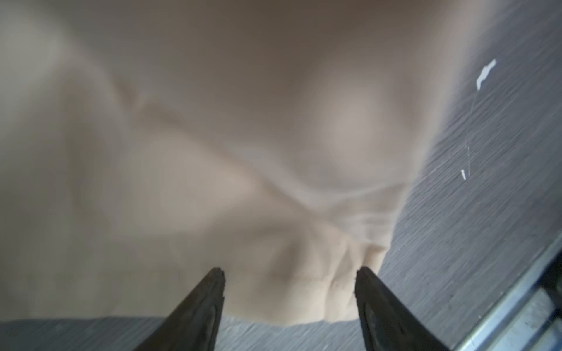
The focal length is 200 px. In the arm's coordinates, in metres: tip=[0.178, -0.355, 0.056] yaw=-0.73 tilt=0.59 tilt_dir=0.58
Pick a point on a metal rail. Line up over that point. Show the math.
Metal rail: at (517, 303)
Spot straight below the gripper: (274, 254)
Gap right in the picture ≈ 0.205 m
Gap up in the picture ≈ -0.051 m
Picture right, in the arm's axes = (cos(yaw), sin(yaw)) = (cos(-0.73), sin(-0.73)) = (0.745, -0.667)
Picture up, in the arm's axes = (-sin(yaw), cos(yaw)) = (0.667, 0.745)
Move = gap right × picture right + gap up × picture up = 0.205 × (0.745, -0.667) + (-0.051) × (0.667, 0.745) = (0.119, -0.175) m
Target = tip + move = (0.178, -0.355) + (0.119, -0.175) = (0.297, -0.530) m
Length of the move = √(0.119² + (-0.175)²) = 0.212 m
Lined up to begin with (within 0.02 m)? 0.212 ≥ 0.02, so no
